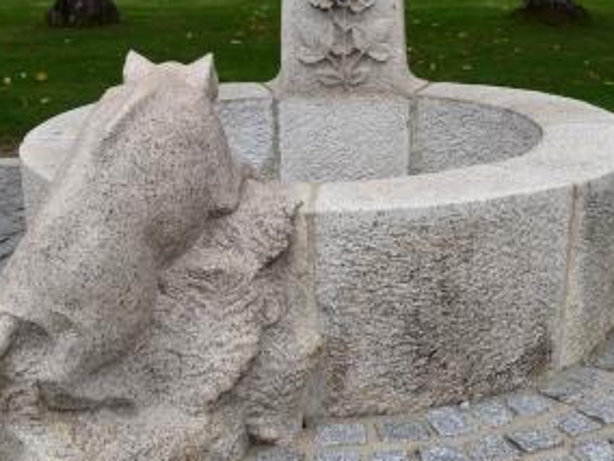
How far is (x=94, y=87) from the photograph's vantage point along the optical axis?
10.4m

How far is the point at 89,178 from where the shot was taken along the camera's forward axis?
3341 mm

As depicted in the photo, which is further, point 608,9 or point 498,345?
point 608,9

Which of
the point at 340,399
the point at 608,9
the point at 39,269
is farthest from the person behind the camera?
the point at 608,9

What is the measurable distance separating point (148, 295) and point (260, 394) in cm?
56

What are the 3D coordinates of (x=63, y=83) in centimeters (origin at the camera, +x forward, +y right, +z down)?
(1067, -251, -152)

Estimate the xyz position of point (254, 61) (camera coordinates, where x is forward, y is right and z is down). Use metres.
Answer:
(11.41, -0.59, -1.88)

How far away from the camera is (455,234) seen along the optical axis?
12.2 feet

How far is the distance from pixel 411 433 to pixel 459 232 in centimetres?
77

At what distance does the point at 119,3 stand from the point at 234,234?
47.2ft

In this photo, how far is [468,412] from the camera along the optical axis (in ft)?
12.7

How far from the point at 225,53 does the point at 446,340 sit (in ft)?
28.5

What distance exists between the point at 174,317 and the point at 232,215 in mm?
418

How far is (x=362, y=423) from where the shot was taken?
12.6ft

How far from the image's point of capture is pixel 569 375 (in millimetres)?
4169

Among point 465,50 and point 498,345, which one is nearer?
point 498,345

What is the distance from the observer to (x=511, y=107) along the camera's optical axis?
18.7 ft

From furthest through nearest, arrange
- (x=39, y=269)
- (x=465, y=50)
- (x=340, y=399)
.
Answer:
(x=465, y=50) → (x=340, y=399) → (x=39, y=269)

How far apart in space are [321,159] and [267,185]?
244 cm

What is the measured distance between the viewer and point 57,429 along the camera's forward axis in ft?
11.0

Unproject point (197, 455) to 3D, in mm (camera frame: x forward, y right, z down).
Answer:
(3431, -370, 765)

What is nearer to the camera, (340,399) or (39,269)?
(39,269)

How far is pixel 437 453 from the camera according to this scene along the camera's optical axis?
360cm
